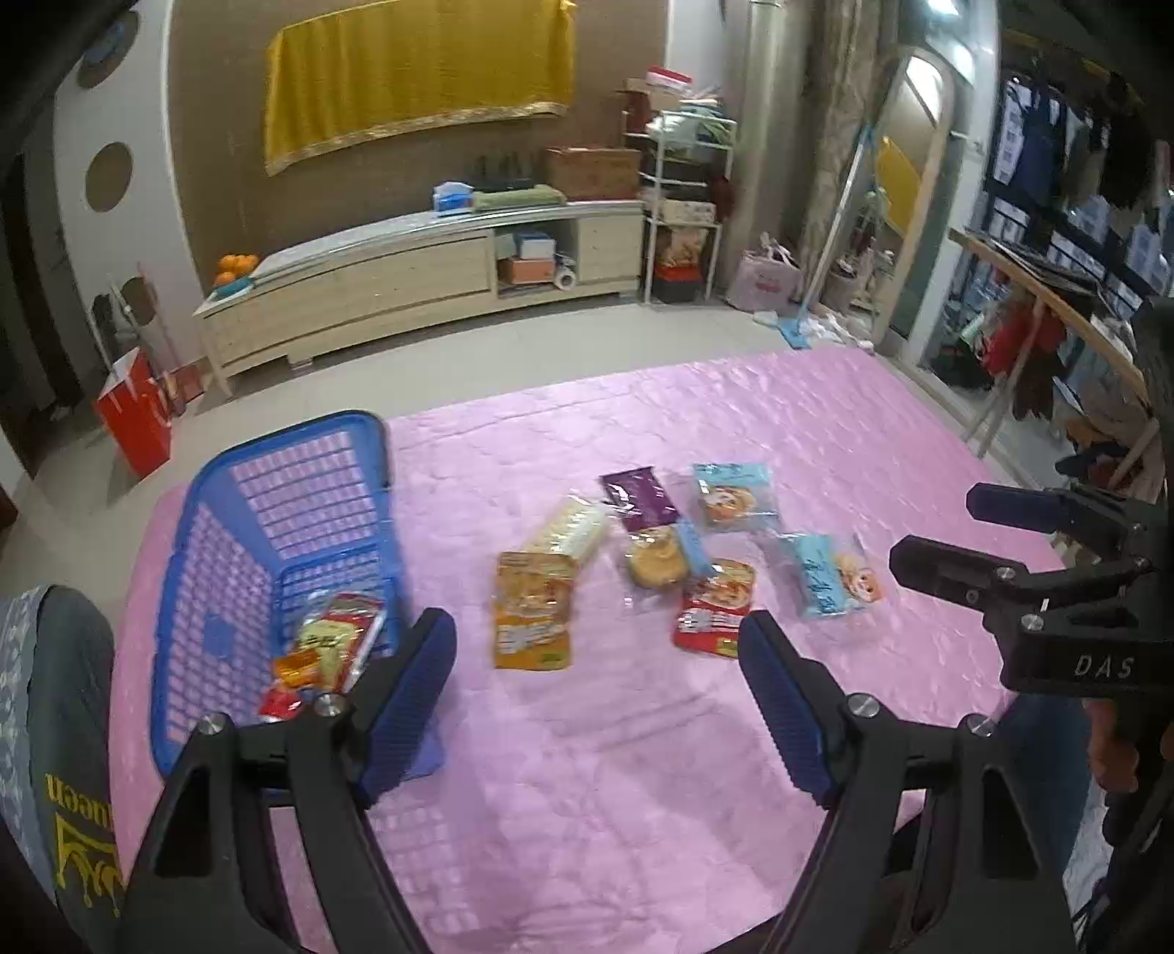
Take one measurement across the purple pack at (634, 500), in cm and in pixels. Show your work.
Real span ≈ 5.1 cm
Edge pixels: (616, 511), (662, 485)
Span in pixels = √((662 - 616)² + (511 - 485)²) = 53 px
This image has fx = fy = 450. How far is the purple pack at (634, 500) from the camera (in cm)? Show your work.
Distance from the camera = focal length · real span / span in pixels = 450 · 5.1 / 53 = 43.3 cm
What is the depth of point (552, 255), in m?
1.481
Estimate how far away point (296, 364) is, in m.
1.338
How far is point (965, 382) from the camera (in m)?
1.489
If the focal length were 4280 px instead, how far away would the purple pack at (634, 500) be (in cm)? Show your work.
Distance from the camera = focal length · real span / span in pixels = 4280 · 5.1 / 53 = 411.8 cm
